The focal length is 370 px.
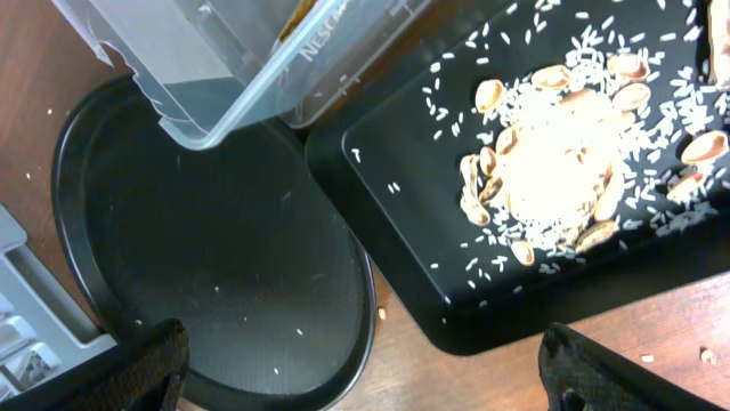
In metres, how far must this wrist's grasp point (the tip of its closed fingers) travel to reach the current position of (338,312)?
0.243

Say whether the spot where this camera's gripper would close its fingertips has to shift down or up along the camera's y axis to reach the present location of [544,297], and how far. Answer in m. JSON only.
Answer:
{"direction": "down", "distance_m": 0.029}

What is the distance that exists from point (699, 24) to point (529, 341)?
22.2cm

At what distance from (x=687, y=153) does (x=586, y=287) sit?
9.6 cm

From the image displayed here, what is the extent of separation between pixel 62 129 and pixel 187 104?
237 millimetres

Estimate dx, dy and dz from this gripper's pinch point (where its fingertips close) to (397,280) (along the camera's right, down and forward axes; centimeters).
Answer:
(2.6, 2.0, 17.2)

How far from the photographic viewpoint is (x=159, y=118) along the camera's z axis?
0.325m

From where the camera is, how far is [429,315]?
10.66 inches

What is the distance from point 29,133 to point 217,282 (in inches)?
10.63

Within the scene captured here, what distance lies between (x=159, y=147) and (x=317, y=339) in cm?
23.0

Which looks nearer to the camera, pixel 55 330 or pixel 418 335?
pixel 418 335

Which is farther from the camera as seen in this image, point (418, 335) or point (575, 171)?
point (418, 335)

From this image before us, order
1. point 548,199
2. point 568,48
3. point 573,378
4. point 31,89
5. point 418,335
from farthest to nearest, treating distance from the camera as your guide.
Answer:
point 31,89 > point 418,335 > point 548,199 > point 568,48 > point 573,378

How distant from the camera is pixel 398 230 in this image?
0.928ft

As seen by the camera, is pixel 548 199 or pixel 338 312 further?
pixel 338 312

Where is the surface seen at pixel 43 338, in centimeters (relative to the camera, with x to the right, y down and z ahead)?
(-36.5, 15.4, 42.1)

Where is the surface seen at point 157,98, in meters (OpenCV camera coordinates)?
(-0.108, -0.056, 0.196)

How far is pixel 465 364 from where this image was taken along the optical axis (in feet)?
1.004

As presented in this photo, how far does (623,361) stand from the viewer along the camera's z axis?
2.79 inches

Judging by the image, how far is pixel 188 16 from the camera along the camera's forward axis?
10.33 inches

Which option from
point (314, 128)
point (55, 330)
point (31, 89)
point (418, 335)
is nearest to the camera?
point (314, 128)

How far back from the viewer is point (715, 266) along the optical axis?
0.194 metres

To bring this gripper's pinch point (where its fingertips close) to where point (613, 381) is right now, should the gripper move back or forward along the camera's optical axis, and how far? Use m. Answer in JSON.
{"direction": "back", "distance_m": 0.027}

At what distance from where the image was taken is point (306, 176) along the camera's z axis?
11.57 inches

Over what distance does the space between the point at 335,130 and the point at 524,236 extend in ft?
0.496

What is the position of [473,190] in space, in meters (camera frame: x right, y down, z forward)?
(0.077, -0.010, 0.253)

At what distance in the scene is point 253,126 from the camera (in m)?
0.295
